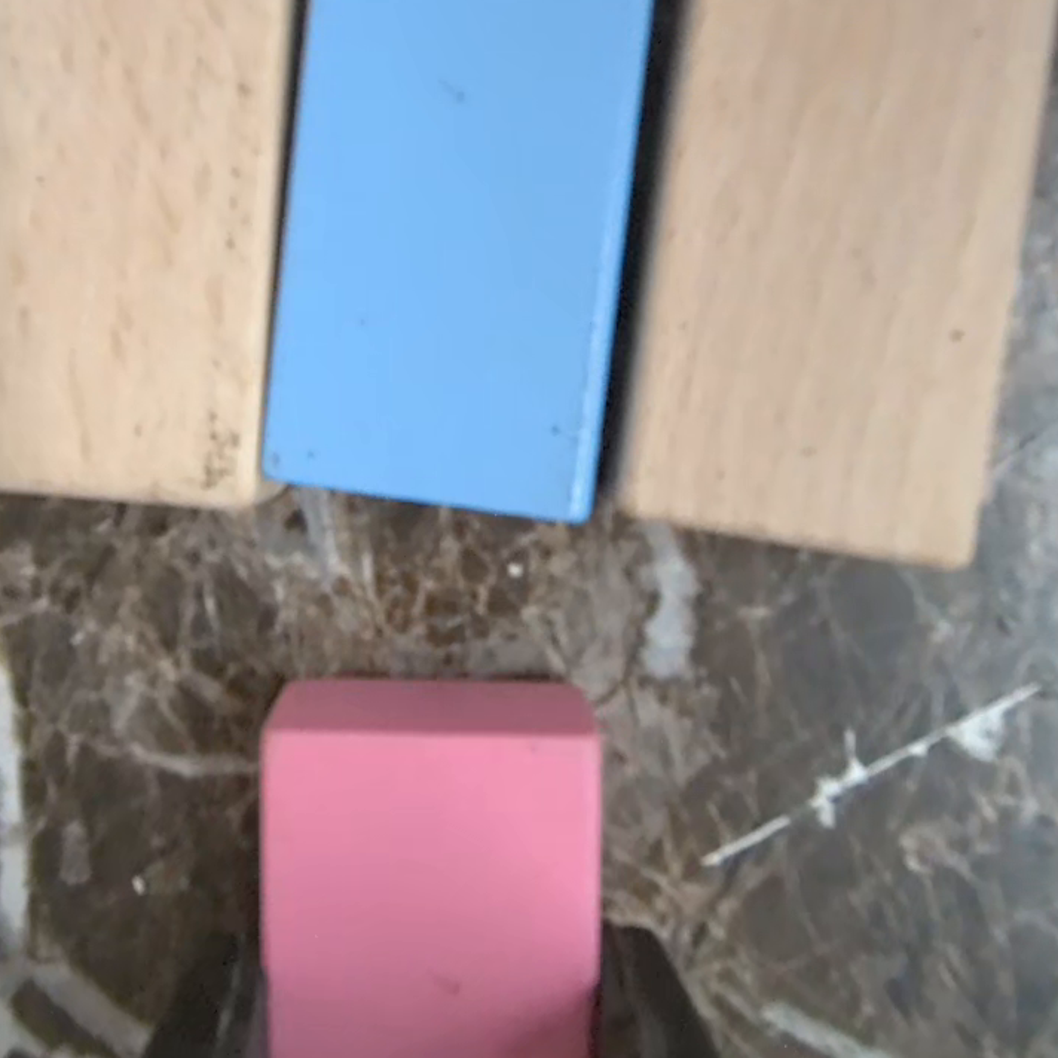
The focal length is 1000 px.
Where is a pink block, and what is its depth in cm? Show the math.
Position in the image: (431, 794)
Opposite edges: (269, 995), (593, 995)
Span in pixels = 593 - 269 = 324 px
Real span ≈ 2.7 cm
Depth = focal length * real span / span in pixels = 1000 * 2.7 / 324 = 8.3 cm
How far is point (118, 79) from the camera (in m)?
0.087
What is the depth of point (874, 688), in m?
0.096
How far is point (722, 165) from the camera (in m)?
0.082
